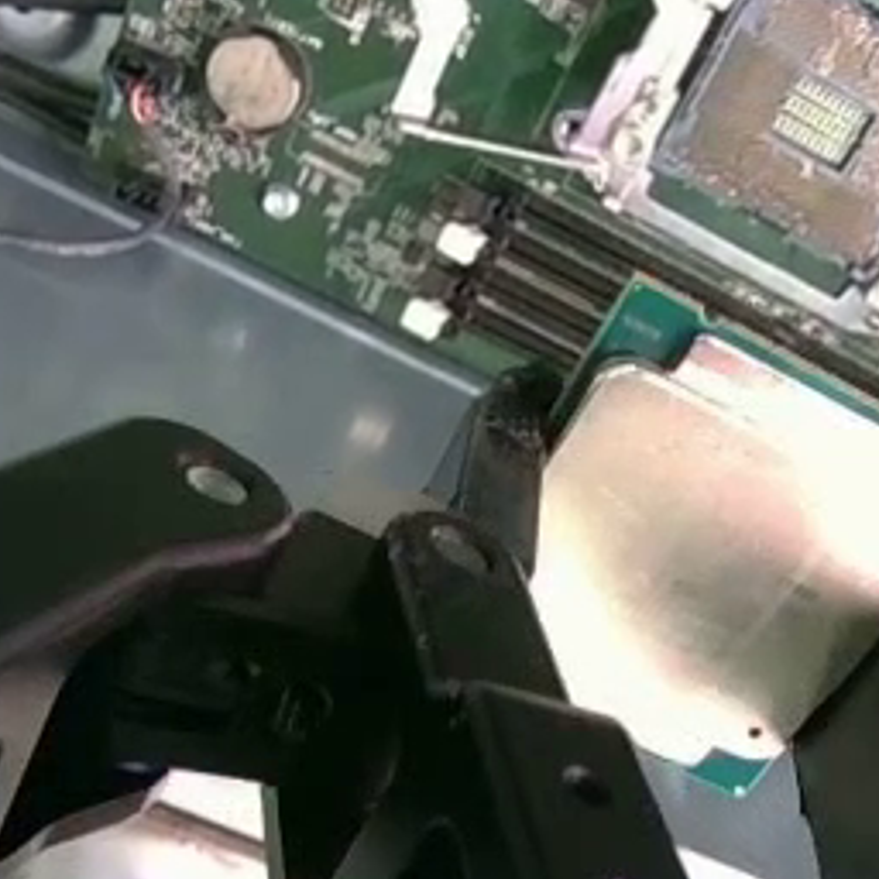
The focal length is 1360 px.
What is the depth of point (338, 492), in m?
0.27
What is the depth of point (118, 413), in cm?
25.2
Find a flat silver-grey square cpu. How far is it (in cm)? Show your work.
Location: (777, 513)
Edge pixels: (546, 456), (877, 638)
Span in the image = √((877 - 546)² + (638 - 456)²) = 378 px
Physical span ≈ 4.2 cm
Distance = focal length × physical span / span in the image = 1360 × 4.2 / 378 = 15.1 cm
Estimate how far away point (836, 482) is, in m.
0.14
